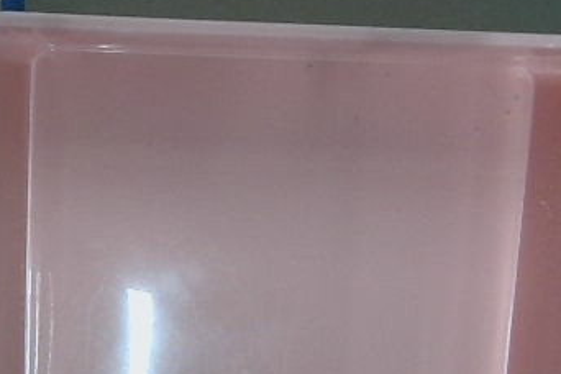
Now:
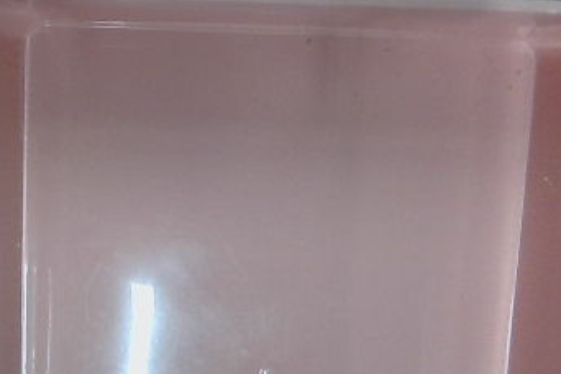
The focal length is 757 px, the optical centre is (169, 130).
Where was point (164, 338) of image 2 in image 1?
[166, 359]
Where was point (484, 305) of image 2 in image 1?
[483, 327]
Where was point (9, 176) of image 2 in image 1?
[14, 199]
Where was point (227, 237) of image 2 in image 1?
[228, 258]
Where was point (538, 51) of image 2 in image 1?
[537, 77]
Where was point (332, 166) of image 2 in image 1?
[332, 189]
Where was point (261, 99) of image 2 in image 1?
[263, 123]
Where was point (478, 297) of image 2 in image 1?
[476, 319]
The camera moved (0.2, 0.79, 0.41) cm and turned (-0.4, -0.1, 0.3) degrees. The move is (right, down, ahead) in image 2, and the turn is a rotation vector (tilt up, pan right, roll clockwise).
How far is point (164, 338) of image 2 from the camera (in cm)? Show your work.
Match in image 1: (166, 359)
Lens distortion: small
Without the rotation = (166, 359) rotated by (0.4, 0.1, -0.3) degrees = (169, 353)
Disparity in y = 353 - 338 = 15 px
Pixels from centre = 353 - 130 = 223 px
Depth = (focal length * move down - pixels from centre * move ahead) / disparity = (757 * 0.79 - 223 * 0.41) / 15 = (598.03 - 91.43) / 15 = 506.6 / 15 = 33.8 cm
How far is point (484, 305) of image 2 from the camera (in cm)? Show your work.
Match in image 1: (483, 327)
Lens distortion: small
Without the rotation = (483, 327) rotated by (0.4, 0.1, -0.3) degrees = (485, 320)
Disparity in y = 320 - 305 = 15 px
Pixels from centre = 320 - 130 = 190 px
Depth = (focal length * move down - pixels from centre * move ahead) / disparity = (757 * 0.79 - 190 * 0.41) / 15 = (598.03 - 77.9) / 15 = 520.13 / 15 = 34.7 cm
